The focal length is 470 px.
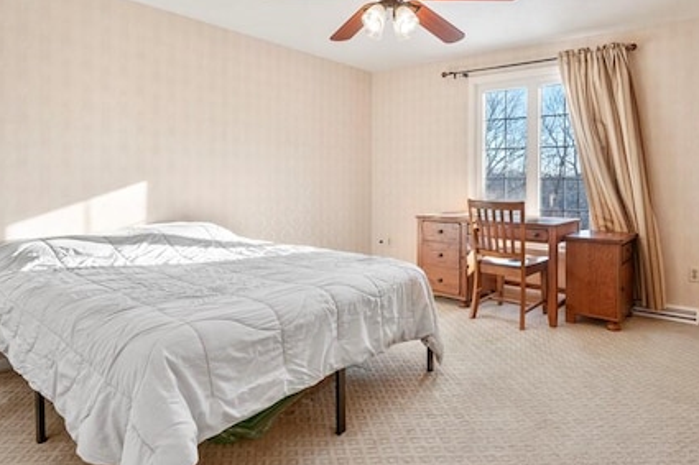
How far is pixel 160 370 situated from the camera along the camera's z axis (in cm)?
152

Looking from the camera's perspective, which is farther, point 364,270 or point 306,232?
point 306,232

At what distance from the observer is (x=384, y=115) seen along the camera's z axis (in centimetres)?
518

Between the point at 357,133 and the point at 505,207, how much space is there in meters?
2.28

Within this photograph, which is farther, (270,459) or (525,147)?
(525,147)

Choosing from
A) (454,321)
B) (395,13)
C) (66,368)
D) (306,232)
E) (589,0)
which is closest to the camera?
(66,368)

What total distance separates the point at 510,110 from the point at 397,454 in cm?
336

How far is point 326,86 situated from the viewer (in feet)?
15.6

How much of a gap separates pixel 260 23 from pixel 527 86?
242cm

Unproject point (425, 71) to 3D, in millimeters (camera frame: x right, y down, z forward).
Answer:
(819, -1735, 4784)

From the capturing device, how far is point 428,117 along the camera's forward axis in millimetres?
4803

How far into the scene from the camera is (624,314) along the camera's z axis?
11.0ft

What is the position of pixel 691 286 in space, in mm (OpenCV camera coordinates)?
(2667, 428, 3336)

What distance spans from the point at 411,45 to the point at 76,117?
2.66m

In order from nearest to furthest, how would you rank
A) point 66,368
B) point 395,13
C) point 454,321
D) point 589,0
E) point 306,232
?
1. point 66,368
2. point 395,13
3. point 589,0
4. point 454,321
5. point 306,232

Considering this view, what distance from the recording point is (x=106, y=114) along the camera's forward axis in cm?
338

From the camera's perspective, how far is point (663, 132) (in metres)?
3.34

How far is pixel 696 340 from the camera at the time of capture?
9.79ft

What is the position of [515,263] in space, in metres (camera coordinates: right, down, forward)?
(1.30, 0.24, 3.50)

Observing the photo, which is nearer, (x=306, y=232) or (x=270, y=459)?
(x=270, y=459)

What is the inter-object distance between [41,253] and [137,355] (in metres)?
1.57

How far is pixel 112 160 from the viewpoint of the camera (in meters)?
3.43

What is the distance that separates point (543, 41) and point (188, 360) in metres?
3.79
